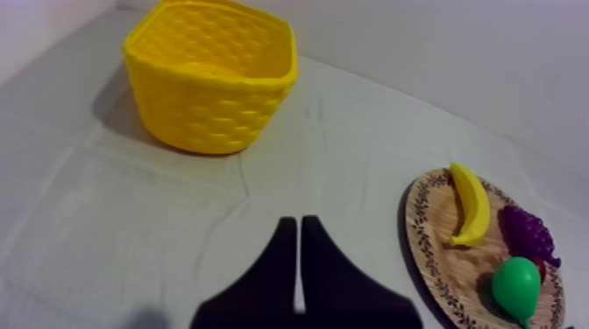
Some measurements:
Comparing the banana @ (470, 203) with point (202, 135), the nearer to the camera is point (202, 135).
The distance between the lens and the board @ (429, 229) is 41 cm.
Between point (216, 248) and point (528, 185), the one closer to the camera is point (216, 248).
